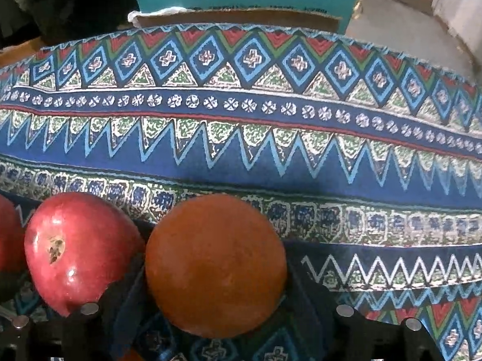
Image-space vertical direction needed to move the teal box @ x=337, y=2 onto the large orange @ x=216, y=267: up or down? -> down
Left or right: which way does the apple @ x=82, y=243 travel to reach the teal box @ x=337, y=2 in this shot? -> right
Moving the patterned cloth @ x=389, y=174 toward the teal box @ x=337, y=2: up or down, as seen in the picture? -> up
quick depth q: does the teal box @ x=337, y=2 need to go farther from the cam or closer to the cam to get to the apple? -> closer
